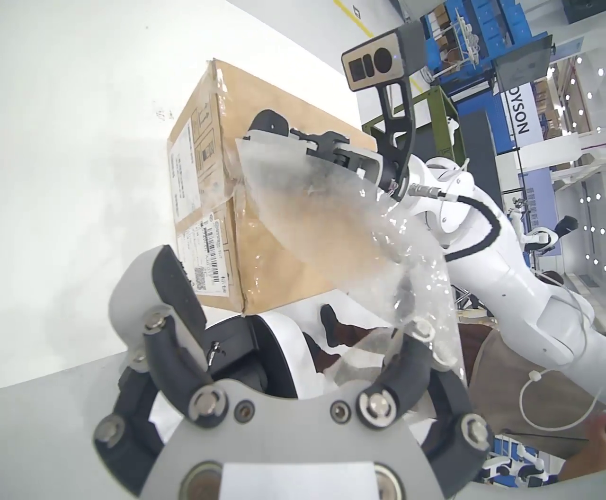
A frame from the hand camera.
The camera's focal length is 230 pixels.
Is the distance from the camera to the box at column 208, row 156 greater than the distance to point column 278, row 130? yes
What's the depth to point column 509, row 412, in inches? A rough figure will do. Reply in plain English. Along the camera's viewing axis, point column 509, row 412 is 25 inches out.
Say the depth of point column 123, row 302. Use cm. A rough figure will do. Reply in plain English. Measured from the camera, point column 123, row 302 is 8 centimetres away.
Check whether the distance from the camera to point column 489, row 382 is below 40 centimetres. no
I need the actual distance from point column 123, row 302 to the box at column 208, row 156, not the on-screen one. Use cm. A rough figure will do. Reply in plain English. The real-world distance between point column 123, row 302 and the box at column 208, row 156 is approximately 18 centimetres.
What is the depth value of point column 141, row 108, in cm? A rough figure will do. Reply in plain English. The depth of point column 141, row 108 is 30 centimetres.
